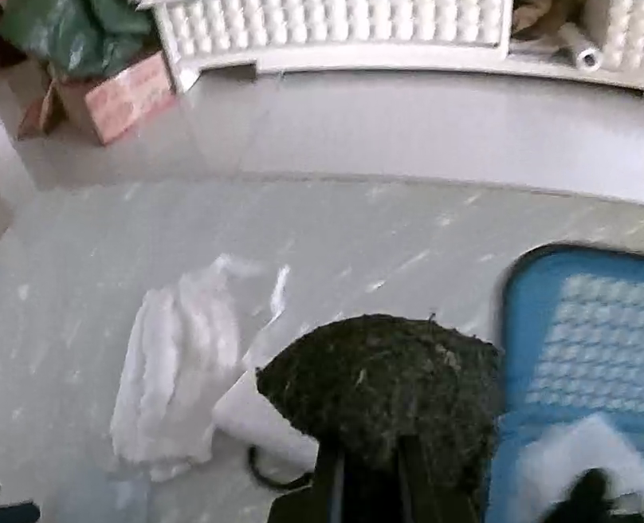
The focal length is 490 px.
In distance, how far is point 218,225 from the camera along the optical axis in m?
0.439

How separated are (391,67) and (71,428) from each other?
1421 mm

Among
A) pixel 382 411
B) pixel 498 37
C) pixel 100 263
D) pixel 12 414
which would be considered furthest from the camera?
pixel 498 37

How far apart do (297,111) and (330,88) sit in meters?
0.153

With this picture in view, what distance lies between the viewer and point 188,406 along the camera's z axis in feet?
0.980

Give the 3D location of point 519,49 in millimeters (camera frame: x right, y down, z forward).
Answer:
(605, -700, 1372)

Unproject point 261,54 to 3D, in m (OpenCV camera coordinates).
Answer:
(-0.210, -0.687, 1.512)

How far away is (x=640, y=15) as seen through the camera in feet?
3.655

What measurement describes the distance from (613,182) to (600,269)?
1058 mm

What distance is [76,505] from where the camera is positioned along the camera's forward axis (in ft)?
0.890

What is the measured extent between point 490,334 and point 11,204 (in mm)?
1616

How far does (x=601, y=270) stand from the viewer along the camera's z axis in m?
0.202

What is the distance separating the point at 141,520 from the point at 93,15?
5.088 ft

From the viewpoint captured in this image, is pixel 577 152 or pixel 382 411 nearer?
pixel 382 411

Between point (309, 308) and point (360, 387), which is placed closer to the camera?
point (360, 387)

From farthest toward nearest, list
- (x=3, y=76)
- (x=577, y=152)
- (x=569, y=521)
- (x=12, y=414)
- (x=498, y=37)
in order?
(x=3, y=76), (x=498, y=37), (x=577, y=152), (x=12, y=414), (x=569, y=521)

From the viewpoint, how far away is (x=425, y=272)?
0.366m

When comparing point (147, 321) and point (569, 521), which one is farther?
point (147, 321)

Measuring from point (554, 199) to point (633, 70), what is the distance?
1.283 meters

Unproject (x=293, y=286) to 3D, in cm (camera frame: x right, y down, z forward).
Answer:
(-2.2, 1.9, 37.4)

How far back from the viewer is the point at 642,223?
0.371 metres

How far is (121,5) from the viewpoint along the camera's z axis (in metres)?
1.357

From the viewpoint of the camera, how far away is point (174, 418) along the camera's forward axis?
29.3 cm
